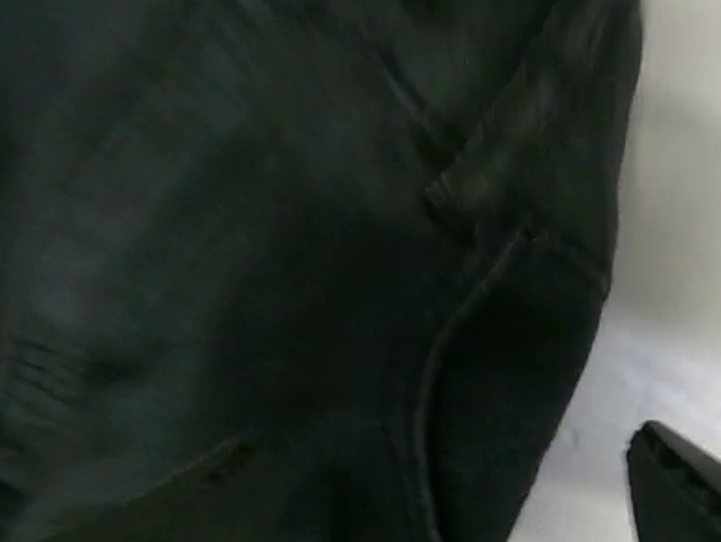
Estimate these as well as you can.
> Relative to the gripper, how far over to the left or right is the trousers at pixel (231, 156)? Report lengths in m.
0.050 m to the left
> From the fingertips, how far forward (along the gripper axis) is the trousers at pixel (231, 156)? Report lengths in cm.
about 5.9 cm
